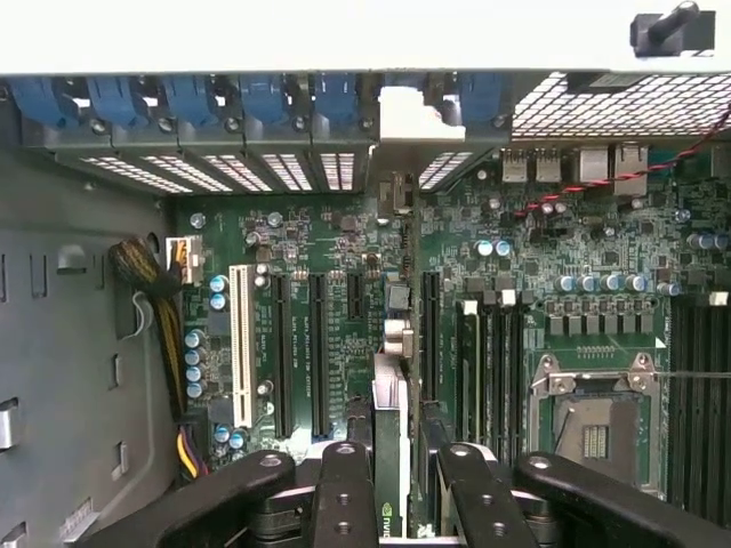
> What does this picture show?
The picture shows a robotic gripper working inside an open computer case.
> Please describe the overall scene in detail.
The scene shows the inside of an open computer chassis containing a large green circuit board with expansion slots, capacitors, memory slots and a processor socket. Blue clips line the rear of the metal case, and a bundle of cables runs along the left side. Black gripper fingers extend from the bottom of the view around an upright card near the centre.
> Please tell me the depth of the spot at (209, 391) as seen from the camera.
Looks like 24.6 cm.
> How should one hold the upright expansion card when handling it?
Gently, by its edges.
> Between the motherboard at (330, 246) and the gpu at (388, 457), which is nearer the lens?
Closer: the gpu
